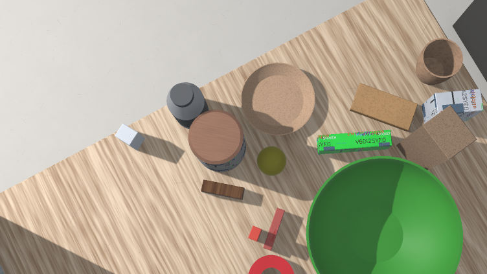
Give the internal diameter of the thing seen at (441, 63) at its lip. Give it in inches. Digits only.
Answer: 2.1
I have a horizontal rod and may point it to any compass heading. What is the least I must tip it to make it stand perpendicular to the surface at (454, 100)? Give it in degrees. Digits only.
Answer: 90
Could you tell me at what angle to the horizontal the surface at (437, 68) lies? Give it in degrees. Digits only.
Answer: 0
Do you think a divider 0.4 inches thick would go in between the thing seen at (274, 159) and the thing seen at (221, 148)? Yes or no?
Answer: yes
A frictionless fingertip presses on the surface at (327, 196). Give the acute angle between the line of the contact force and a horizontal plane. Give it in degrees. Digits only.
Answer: 35
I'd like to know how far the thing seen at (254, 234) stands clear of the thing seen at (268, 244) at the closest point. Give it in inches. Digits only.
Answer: 0.4
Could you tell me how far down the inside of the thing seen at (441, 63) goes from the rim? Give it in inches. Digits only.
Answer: 2.9
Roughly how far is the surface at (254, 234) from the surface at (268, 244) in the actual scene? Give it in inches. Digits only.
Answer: 1.7
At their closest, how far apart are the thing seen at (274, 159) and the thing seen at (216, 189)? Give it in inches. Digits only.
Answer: 1.3
